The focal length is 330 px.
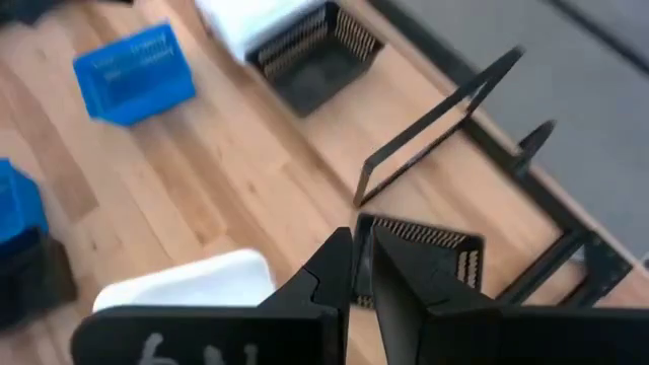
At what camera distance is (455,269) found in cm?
43.3

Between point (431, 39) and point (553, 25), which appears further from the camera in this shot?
point (553, 25)

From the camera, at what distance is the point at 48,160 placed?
1.640 feet

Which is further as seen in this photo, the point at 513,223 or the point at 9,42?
the point at 9,42

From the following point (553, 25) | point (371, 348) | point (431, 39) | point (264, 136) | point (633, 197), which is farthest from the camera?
point (553, 25)

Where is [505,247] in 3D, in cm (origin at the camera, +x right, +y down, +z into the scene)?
(24.2, 8.7, 44.6)

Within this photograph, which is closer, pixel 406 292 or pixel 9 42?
pixel 406 292

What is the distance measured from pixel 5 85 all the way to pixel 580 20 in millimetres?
2150

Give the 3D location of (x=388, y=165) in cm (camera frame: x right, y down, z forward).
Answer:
(8.8, -2.7, 47.7)

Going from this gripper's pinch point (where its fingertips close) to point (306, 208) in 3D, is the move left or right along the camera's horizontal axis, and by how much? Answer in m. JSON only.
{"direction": "left", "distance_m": 0.042}

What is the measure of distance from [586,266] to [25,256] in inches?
29.80

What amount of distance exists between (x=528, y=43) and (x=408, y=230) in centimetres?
159.4

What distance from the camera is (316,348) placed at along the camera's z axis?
3.6 cm

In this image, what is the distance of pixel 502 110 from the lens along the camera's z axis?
144.5 centimetres

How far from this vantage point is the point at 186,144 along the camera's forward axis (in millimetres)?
503

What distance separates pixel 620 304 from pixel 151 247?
62.6 centimetres

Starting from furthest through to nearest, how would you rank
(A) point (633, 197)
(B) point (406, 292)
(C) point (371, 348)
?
(A) point (633, 197) → (C) point (371, 348) → (B) point (406, 292)

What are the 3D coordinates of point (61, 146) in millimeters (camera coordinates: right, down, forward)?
(-419, -60, 507)

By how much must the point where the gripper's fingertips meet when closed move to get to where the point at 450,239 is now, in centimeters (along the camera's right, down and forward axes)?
(14.8, 5.3, 31.5)

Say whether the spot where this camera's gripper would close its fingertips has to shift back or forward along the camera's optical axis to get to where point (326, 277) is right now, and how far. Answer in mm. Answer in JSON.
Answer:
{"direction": "back", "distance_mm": 41}

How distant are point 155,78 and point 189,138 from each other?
0.130 m

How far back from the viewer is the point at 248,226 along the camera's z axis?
462 millimetres

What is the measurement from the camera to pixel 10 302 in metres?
0.433

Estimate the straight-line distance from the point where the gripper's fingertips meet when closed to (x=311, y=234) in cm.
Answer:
35.3

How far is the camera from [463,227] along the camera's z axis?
45.4 centimetres

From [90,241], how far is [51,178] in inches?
4.95

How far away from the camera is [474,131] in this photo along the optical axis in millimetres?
482
